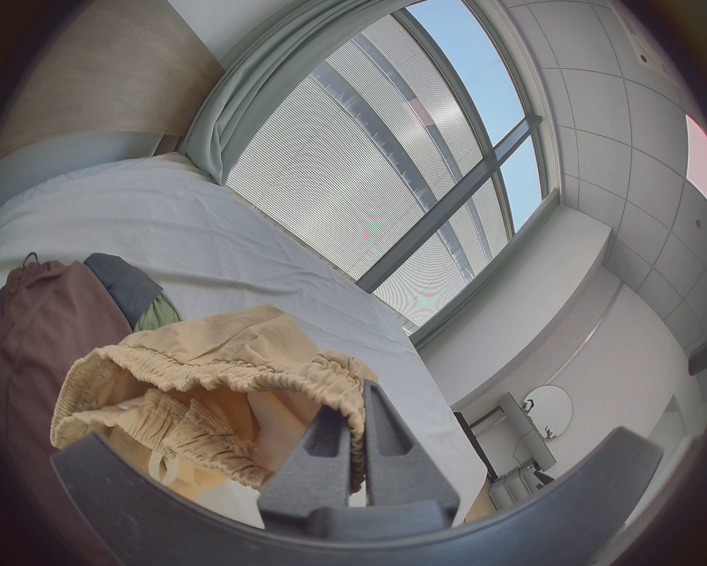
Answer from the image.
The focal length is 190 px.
Point (333,136) sits 0.94 metres from the camera.
The distance between the lens and point (401,248) is 1.51 metres.
Looking through the camera, point (299,275) is about 0.83 metres away.
Comparing point (456,315) and point (368,254), the smaller distance from the camera belongs to point (368,254).
distance from point (456,315) to point (299,275) is roughly 1.83 metres
Out of point (436,219) and point (458,256), closest to the camera is point (436,219).
The distance from point (401,248) to point (333,136) is 0.95 metres.
